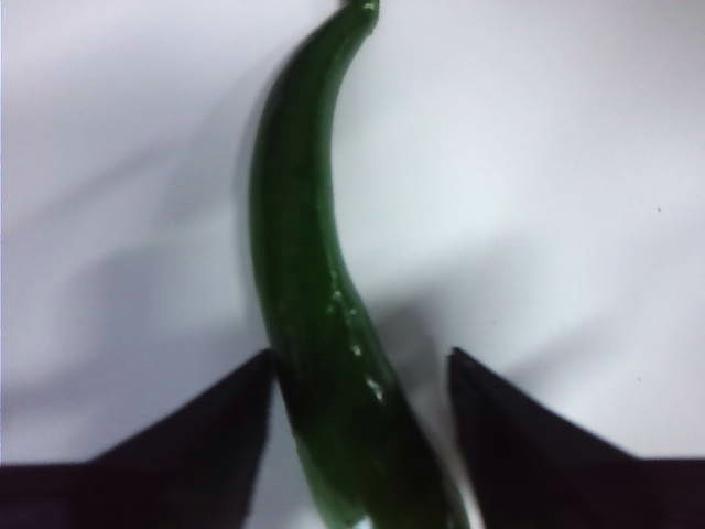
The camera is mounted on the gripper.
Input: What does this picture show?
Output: A long, shiny, dark green object that looks like a vegetable lies on a white surface, with two blurry dark gripper fingers at the bottom of the view.
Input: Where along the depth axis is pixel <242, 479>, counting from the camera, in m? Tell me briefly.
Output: In camera coordinates, pixel <242, 479> has a depth of 0.108 m.
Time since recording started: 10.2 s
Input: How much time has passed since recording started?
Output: 10.2 seconds have passed since recording started.
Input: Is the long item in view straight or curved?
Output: Slightly curved
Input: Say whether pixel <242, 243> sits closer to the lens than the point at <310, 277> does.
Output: no
